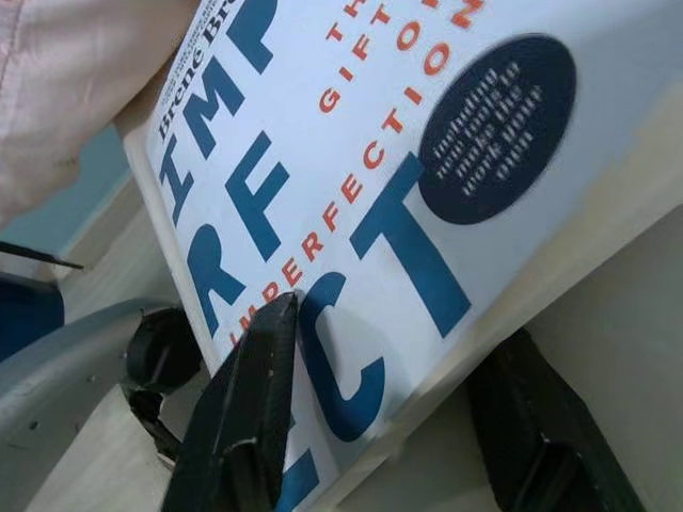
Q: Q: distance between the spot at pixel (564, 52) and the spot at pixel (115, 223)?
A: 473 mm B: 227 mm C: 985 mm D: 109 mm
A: C
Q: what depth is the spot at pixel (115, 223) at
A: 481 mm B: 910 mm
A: B
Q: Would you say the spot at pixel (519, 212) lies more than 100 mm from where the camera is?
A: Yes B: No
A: B
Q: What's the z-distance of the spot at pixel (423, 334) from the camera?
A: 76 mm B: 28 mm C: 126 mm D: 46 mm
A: A
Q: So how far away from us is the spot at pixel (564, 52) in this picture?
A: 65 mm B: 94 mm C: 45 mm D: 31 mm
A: A
